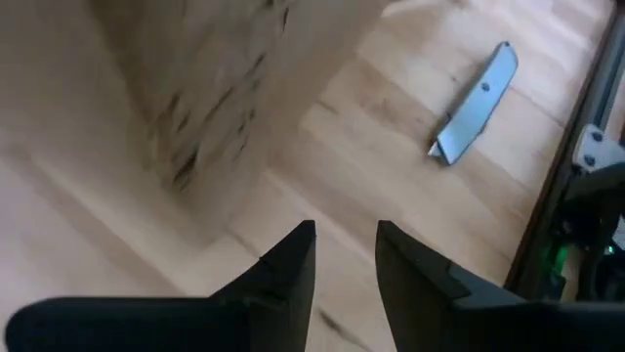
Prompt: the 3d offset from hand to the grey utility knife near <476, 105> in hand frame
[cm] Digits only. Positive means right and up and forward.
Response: 12.1, 2.1, 16.6

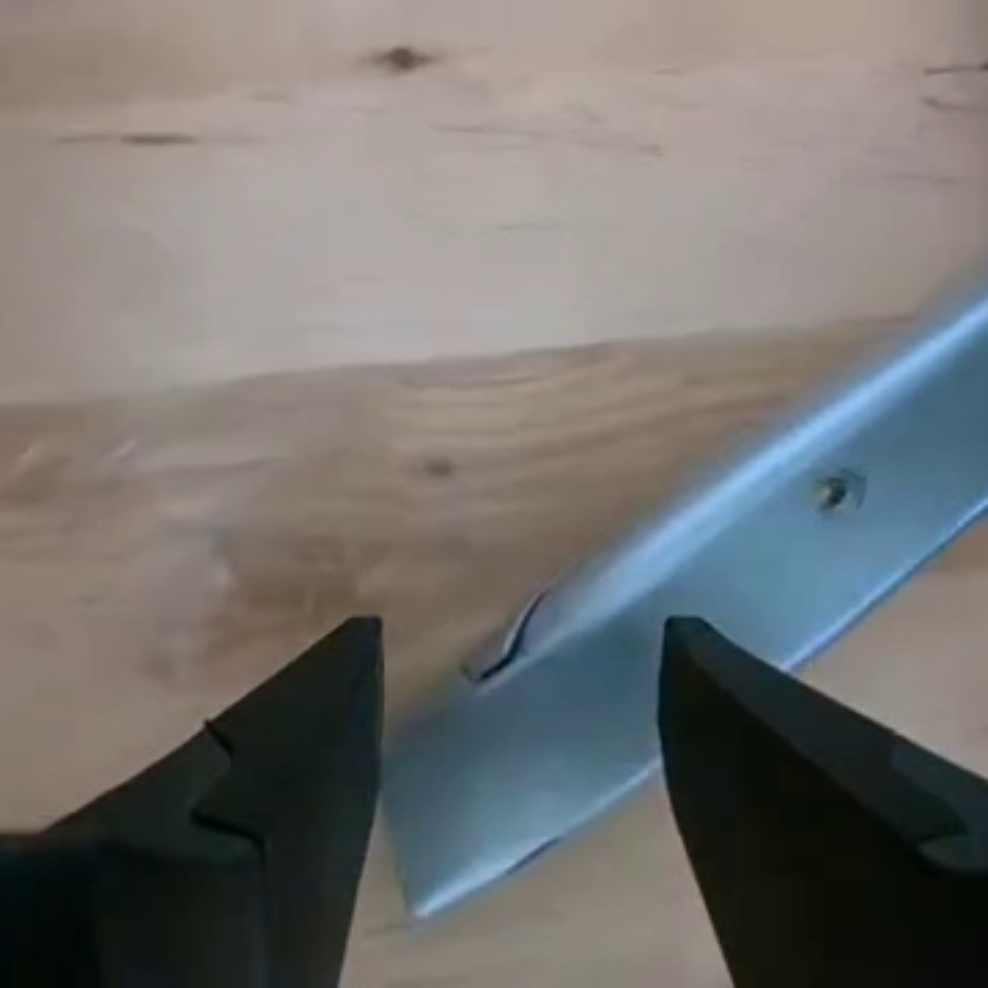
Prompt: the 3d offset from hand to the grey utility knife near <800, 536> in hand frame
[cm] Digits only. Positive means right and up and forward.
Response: 4.4, 0.4, 2.7

